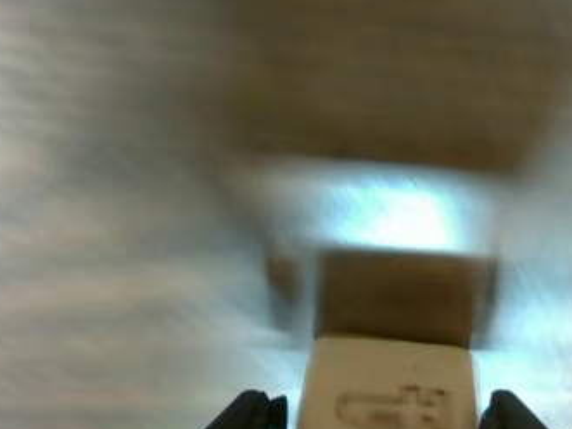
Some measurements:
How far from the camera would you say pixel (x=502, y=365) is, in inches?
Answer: Pixel (x=502, y=365) sits about 4.0 inches away.
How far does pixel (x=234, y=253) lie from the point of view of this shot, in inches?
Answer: It's 3.8 inches away.
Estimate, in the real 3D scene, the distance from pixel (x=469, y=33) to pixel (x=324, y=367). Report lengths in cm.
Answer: About 5.9 centimetres, straight-line.
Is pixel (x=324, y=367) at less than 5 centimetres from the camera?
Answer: No.
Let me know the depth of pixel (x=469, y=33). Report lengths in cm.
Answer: It's 6.9 centimetres away.
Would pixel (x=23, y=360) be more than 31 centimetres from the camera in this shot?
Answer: No.
